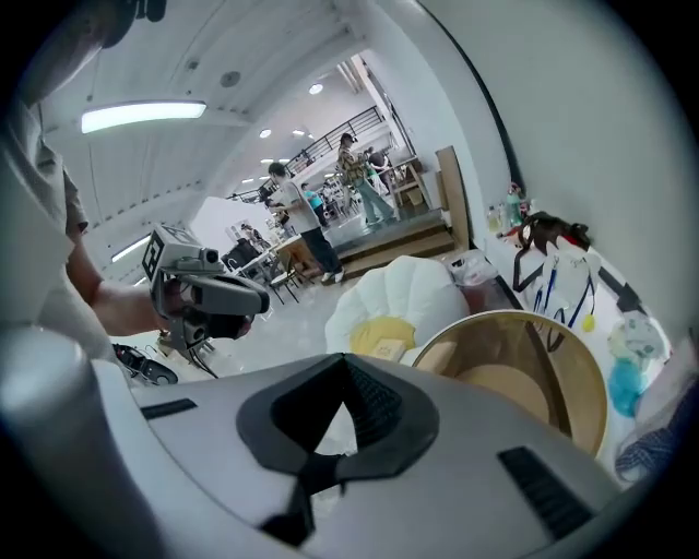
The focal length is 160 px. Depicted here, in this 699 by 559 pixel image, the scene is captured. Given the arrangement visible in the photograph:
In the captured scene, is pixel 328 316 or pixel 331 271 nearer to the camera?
pixel 328 316

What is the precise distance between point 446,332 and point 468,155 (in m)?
1.124

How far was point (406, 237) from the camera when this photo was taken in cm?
203.6

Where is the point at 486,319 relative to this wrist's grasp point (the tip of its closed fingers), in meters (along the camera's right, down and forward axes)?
(0.503, 0.112, 0.371)

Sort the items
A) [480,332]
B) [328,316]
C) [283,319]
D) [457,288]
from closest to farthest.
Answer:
1. [480,332]
2. [457,288]
3. [328,316]
4. [283,319]

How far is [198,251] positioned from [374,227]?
271.4 cm

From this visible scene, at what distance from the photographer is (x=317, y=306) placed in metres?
2.004

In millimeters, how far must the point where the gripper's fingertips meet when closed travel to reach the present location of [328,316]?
1685

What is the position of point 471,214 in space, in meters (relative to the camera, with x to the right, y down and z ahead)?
(1.075, -0.515, 1.199)

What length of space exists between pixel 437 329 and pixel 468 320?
168mm

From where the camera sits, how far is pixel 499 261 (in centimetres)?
88.6

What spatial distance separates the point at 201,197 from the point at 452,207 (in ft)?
15.094

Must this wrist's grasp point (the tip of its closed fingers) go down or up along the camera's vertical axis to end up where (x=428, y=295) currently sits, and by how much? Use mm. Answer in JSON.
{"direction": "down", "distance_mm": 60}

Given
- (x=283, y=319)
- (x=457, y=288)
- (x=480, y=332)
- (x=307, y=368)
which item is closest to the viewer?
(x=307, y=368)

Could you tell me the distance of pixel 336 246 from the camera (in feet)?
9.203

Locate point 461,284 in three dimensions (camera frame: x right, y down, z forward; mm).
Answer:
(710, 69, 914)

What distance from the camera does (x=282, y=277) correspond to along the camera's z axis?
226.8 centimetres

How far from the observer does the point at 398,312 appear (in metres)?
1.010

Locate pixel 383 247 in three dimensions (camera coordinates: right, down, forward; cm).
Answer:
(48.1, -35.2, 216.8)

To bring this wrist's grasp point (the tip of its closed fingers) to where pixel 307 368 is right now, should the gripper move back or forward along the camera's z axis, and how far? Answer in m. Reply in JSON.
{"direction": "back", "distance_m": 0.019}

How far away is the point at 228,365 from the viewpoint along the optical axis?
1.797 m

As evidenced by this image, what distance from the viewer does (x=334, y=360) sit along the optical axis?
0.099 meters

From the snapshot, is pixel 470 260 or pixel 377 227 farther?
pixel 377 227

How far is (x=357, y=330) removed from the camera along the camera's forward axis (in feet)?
3.455

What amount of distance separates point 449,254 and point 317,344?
163.8 cm

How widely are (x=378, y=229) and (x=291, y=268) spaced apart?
1466 millimetres
